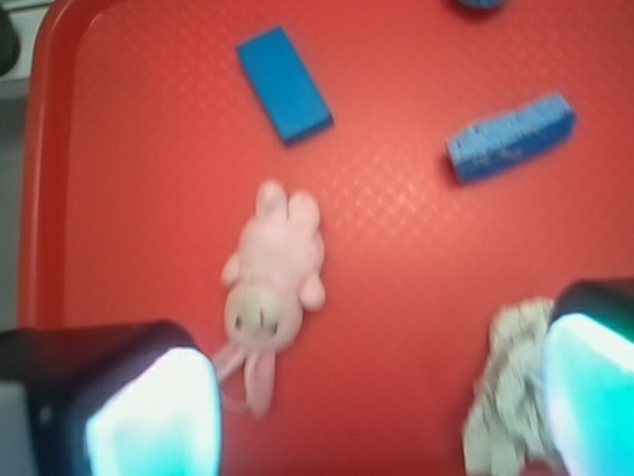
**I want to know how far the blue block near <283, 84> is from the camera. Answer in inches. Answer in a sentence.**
The estimated depth of the blue block near <283, 84> from the camera is 9.5in.

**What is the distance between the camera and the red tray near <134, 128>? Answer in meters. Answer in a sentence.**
The depth of the red tray near <134, 128> is 0.250m.

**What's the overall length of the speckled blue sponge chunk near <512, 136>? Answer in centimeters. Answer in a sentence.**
The physical length of the speckled blue sponge chunk near <512, 136> comes to roughly 7.0cm.

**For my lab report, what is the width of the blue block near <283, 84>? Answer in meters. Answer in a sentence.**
The physical width of the blue block near <283, 84> comes out to 0.029m.

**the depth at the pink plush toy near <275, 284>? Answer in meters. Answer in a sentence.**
The pink plush toy near <275, 284> sits 0.209m from the camera.

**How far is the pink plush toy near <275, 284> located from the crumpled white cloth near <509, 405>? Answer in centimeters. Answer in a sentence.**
The real-world distance between the pink plush toy near <275, 284> and the crumpled white cloth near <509, 405> is approximately 12.1cm.

